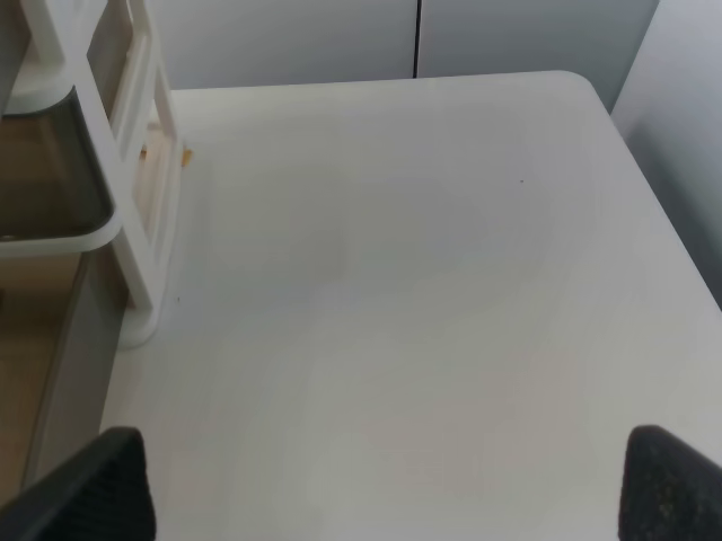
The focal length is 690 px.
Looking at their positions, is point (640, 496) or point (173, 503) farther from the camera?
point (173, 503)

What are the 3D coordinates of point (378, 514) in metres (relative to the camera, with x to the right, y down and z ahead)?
(0.008, 0.133, 0.378)

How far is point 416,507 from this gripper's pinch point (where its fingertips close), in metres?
0.281

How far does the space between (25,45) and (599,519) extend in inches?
14.91

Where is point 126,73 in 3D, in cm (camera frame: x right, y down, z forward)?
(-15.1, -12.6, 44.1)

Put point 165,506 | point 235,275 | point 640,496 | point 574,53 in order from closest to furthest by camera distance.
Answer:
point 640,496 < point 165,506 < point 235,275 < point 574,53

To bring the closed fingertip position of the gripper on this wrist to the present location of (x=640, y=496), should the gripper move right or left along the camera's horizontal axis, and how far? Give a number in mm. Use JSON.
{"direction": "right", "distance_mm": 39}

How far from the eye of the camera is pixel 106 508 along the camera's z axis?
0.099m

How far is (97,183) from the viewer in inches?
14.45

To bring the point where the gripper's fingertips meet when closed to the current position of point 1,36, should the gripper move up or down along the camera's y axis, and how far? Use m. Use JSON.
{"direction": "up", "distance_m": 0.133}

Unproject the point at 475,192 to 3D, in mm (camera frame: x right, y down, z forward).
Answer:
(89, -63, 546)

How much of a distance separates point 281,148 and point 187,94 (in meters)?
0.117

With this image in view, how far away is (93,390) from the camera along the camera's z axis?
1.321ft

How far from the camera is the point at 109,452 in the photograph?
108 millimetres

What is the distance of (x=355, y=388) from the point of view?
428 mm

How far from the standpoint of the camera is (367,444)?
0.404 meters

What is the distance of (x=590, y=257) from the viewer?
1.657ft

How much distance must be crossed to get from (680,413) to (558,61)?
1.410 ft

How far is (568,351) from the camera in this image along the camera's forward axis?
0.452m

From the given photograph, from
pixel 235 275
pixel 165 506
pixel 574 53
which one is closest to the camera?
pixel 165 506

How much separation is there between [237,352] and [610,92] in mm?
534

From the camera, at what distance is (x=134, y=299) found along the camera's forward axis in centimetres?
44.3

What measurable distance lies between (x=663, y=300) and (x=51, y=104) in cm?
40.0

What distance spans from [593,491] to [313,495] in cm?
15.8

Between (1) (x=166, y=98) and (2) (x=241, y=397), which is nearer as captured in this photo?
(2) (x=241, y=397)

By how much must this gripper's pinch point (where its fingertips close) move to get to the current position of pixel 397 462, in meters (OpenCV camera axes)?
(0.017, 0.081, 0.278)
